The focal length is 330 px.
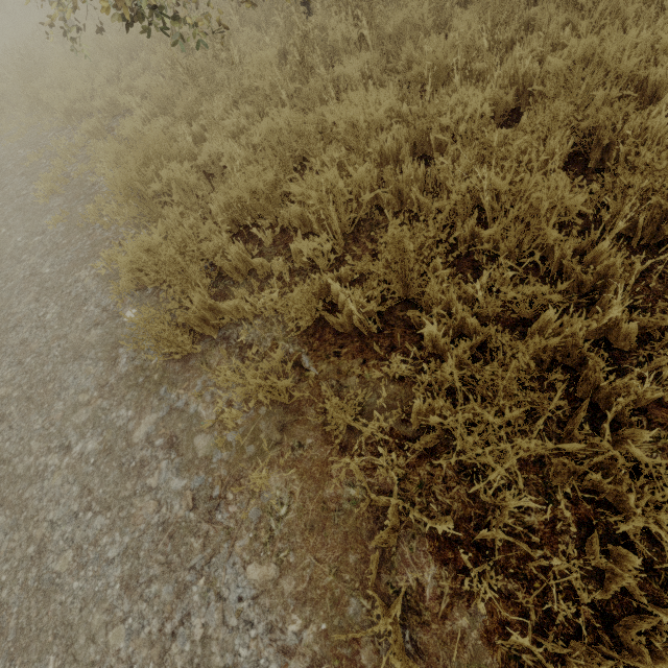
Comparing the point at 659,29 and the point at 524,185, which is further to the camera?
the point at 659,29

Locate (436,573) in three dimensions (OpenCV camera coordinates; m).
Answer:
(0.55, 1.28, 1.79)

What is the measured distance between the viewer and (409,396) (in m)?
2.32

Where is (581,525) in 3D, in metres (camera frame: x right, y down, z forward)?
(1.28, 0.99, 1.72)

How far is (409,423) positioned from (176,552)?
177 cm

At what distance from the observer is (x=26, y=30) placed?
628 inches

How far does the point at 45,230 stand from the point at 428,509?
6.72 meters

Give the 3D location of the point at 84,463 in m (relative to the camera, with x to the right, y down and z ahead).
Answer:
(-2.09, 1.09, 2.79)

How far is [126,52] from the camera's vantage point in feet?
28.6

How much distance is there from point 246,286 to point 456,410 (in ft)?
7.56

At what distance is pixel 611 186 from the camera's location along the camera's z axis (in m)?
2.45

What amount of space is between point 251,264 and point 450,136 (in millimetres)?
2393

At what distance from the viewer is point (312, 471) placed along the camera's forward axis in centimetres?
224

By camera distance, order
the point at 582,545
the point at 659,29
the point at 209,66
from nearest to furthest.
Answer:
1. the point at 582,545
2. the point at 659,29
3. the point at 209,66

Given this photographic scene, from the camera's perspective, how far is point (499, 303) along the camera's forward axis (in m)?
2.18

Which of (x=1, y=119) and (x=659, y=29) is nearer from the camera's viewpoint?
(x=659, y=29)

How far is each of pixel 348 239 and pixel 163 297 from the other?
6.86 feet

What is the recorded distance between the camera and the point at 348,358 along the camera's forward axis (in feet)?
8.56

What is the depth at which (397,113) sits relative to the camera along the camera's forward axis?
3.63 metres

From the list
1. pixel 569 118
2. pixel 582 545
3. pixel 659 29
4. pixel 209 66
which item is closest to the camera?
pixel 582 545

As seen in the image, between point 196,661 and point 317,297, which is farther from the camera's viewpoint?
point 317,297

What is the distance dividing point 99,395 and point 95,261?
2.20 m

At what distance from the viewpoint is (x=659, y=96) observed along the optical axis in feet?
9.37
